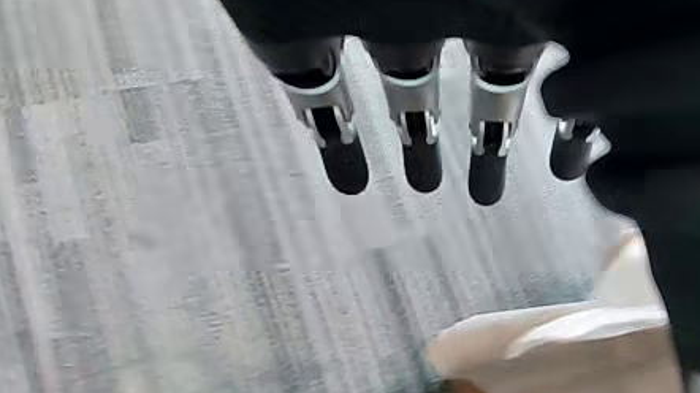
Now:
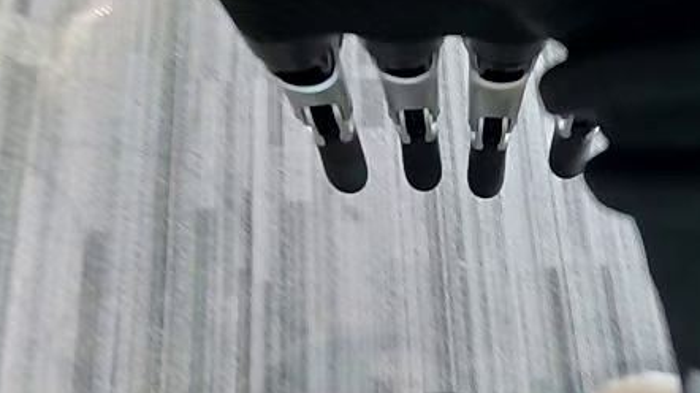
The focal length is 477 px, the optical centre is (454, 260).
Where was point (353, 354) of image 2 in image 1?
[181, 387]
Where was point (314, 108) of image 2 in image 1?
on the gripper
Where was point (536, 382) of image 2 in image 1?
[383, 361]
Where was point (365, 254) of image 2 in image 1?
[168, 280]
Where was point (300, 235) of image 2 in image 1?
[83, 277]
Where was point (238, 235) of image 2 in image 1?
[4, 294]
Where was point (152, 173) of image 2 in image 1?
out of view
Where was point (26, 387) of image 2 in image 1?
out of view
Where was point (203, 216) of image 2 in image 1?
out of view
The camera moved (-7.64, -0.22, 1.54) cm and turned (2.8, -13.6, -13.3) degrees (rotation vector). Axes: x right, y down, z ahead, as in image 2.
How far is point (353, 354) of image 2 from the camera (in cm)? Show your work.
Match in image 1: (181, 387)
Lens distortion: small
Corrected for the turn = (181, 387) rotated by (-2.8, 13.6, 13.3) degrees = (291, 350)
Shift in x = 291 − 353 = -62 px
Pixels from centre = 291 − 454 = -163 px
Depth = (focal length × move right − pixels from centre × move ahead) ÷ shift = (477 × (-7.64) − (-163) × 1.54) ÷ (-62) = (-3644.28 − (-251.02)) ÷ (-62) = -3393.26 ÷ (-62) = 54.7 cm
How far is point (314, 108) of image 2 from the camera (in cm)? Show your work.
Match in image 1: it moves with the camera, so can't triangulate
Depth ≈ 13.5 cm
